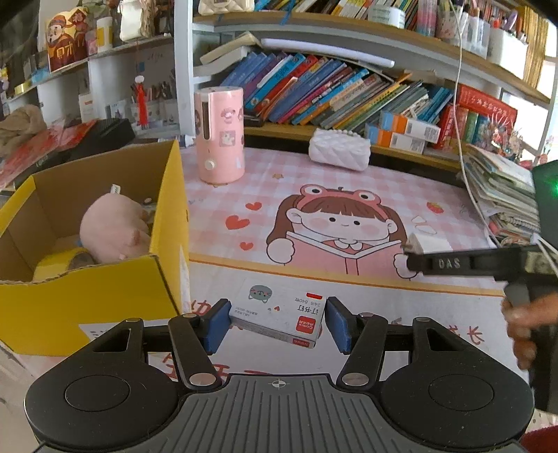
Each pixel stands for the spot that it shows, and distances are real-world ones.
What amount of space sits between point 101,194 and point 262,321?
30.0 centimetres

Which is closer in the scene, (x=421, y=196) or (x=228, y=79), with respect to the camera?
(x=421, y=196)

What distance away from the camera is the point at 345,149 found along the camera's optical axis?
46.9 cm

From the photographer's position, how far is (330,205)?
15.65 inches

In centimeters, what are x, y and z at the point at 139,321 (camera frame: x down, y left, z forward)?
(3.2, 5.5, 8.8)

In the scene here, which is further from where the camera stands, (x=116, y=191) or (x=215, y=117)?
(x=215, y=117)

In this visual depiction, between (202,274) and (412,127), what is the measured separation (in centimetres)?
52.9

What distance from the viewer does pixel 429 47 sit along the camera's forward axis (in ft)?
1.314

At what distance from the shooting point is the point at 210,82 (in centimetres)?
57.6

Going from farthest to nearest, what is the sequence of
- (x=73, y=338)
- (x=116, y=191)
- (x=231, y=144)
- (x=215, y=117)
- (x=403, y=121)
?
(x=403, y=121)
(x=231, y=144)
(x=215, y=117)
(x=116, y=191)
(x=73, y=338)

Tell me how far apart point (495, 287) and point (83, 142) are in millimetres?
935

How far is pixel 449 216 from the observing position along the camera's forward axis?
1.322 feet

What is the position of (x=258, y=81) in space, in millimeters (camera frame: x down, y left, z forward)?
(-386, 54, 549)

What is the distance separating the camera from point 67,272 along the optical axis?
0.120m

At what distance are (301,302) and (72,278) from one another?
0.142 m

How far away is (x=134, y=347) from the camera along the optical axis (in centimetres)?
7.0

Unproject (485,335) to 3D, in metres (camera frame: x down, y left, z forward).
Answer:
(0.111, -0.237, 0.217)

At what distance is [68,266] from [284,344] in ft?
0.663

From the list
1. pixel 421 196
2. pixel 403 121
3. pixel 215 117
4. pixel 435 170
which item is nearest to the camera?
pixel 215 117

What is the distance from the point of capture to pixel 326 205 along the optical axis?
399 mm

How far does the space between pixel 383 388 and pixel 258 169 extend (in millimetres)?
466

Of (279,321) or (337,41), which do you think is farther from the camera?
(337,41)

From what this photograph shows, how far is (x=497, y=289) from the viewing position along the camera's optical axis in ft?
0.889
